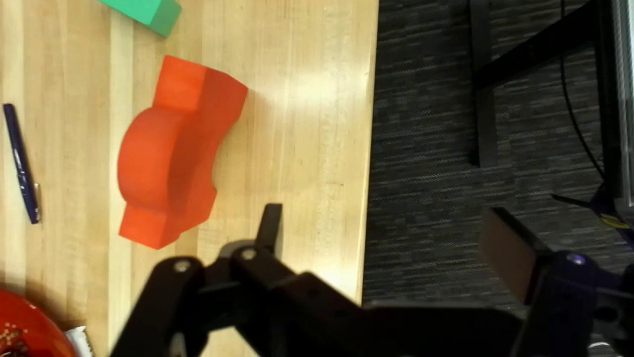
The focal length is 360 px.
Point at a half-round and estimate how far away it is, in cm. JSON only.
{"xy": [145, 155], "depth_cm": 27.8}
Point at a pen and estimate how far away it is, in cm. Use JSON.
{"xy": [20, 164], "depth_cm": 40.8}
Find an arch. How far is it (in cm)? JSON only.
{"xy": [181, 87], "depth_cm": 27.5}
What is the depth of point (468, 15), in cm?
125.7
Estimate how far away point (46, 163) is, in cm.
41.4
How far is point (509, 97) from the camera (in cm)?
129.7
